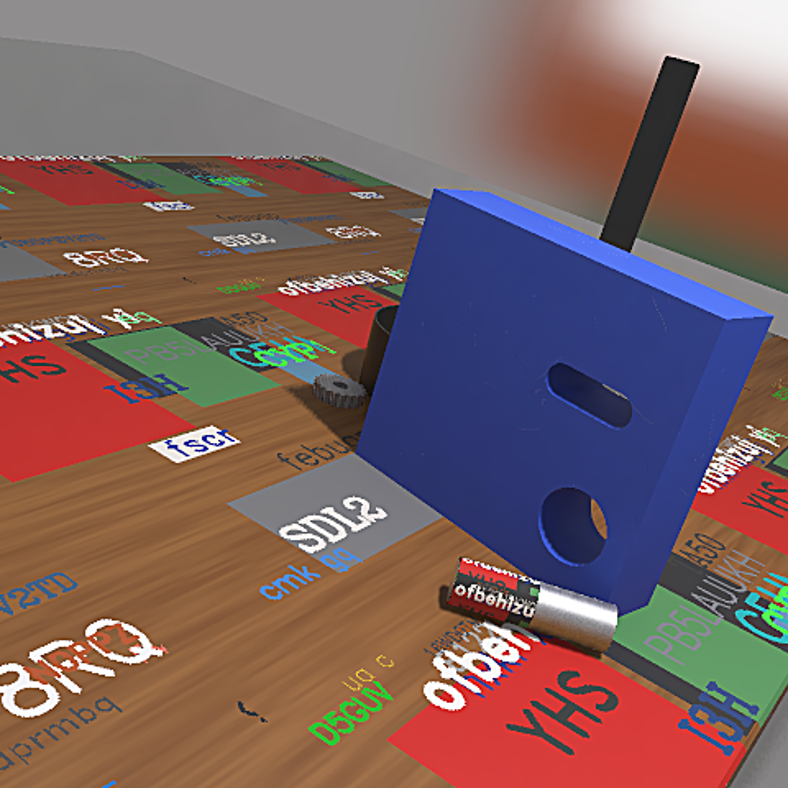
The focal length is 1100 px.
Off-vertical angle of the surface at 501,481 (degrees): 0 degrees
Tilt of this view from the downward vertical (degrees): 69 degrees
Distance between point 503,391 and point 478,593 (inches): 4 inches
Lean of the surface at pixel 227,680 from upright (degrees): 90 degrees
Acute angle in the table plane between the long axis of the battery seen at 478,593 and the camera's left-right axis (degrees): 6 degrees
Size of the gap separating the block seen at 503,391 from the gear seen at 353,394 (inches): 2 inches
